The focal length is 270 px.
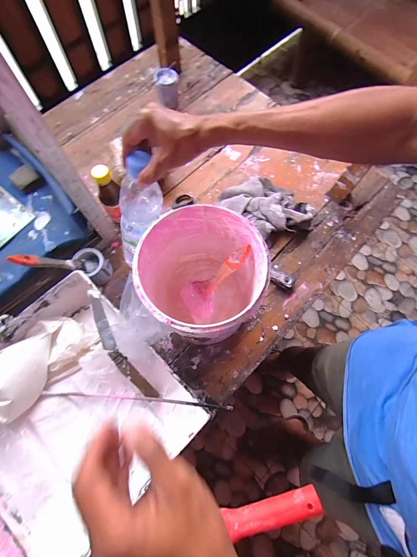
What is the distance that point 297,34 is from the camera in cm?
170.3

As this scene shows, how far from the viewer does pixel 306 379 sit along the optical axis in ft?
2.206

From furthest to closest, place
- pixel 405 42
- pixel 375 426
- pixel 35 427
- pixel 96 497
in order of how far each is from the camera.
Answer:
pixel 405 42 > pixel 35 427 > pixel 375 426 > pixel 96 497

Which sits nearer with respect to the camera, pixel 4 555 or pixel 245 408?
pixel 4 555

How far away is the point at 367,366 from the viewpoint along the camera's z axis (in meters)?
0.434

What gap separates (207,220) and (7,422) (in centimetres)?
44.3

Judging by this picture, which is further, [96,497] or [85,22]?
[85,22]

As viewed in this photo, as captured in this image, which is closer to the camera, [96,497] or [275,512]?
[96,497]

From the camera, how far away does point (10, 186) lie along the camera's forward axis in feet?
1.869

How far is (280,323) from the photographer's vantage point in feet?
1.745

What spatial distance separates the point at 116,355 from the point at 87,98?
68.3 centimetres

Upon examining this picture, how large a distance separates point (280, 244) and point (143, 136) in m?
0.361

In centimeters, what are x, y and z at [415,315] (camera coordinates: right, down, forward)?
(100.7, 18.2, 131.1)

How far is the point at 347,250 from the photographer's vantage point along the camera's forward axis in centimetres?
58.4

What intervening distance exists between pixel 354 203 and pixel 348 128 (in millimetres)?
382

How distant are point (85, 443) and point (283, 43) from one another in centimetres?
238.1

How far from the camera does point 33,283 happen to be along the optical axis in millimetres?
501

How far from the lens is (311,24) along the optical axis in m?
1.616

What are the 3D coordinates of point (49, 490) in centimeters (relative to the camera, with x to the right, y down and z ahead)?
(-24.1, 32.1, 40.8)

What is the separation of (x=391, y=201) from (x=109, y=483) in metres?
0.741

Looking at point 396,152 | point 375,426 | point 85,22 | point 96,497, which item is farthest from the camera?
point 85,22

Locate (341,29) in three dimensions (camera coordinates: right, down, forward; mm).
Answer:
(726, -1363, 1475)

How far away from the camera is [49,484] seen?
16.25 inches
